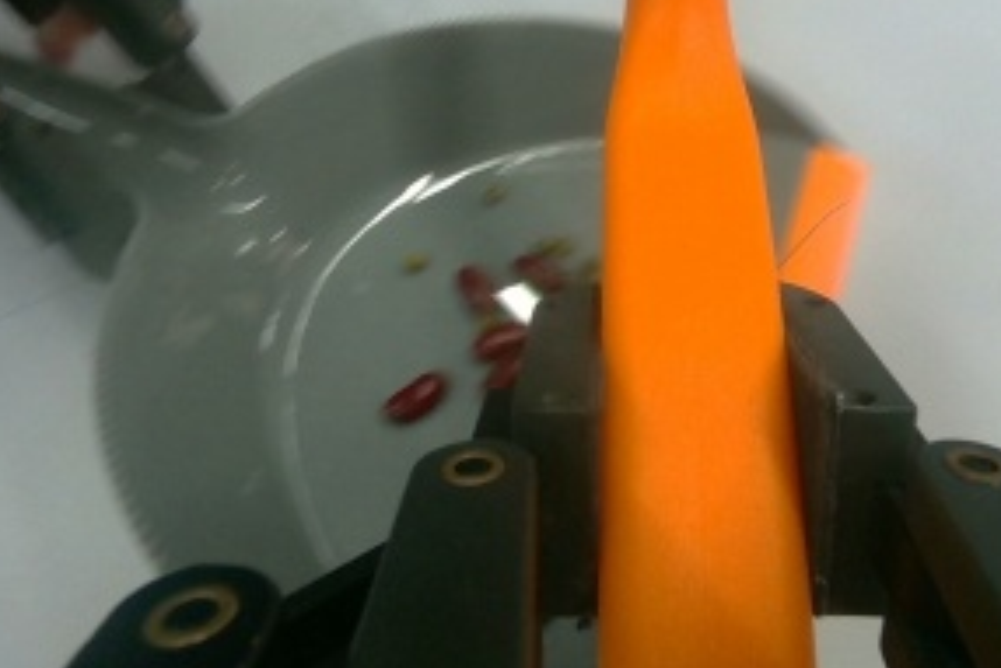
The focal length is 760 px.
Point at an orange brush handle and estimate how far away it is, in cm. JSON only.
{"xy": [701, 610], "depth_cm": 7.4}
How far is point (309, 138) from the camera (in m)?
0.20
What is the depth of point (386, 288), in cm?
20.0
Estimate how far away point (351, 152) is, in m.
0.20
